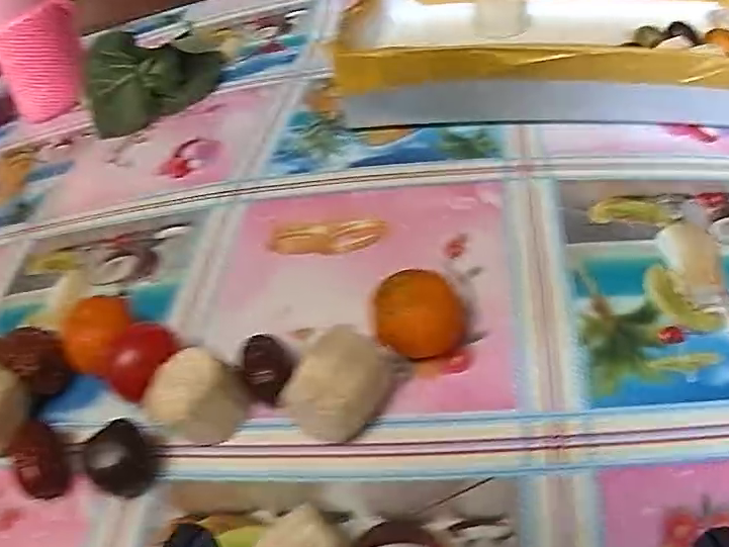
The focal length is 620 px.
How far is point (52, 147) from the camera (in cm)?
38.7
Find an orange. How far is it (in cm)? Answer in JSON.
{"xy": [420, 317], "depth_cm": 20.1}
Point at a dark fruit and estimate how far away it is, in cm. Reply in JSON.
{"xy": [121, 459], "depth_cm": 17.9}
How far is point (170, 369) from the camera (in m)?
0.195
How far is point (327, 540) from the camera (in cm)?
15.3
